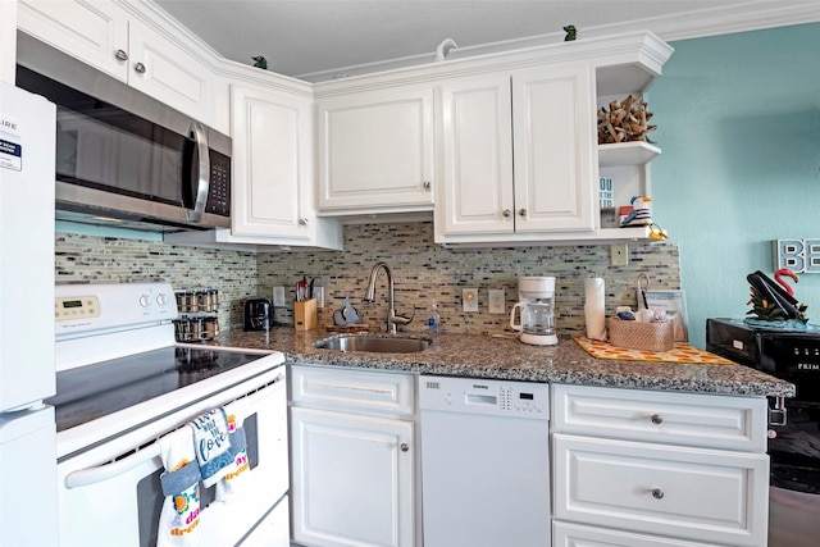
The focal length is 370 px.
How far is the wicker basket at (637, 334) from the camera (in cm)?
140.3
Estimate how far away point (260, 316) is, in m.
1.998
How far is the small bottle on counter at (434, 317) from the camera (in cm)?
190.9
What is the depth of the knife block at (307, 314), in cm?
200.4
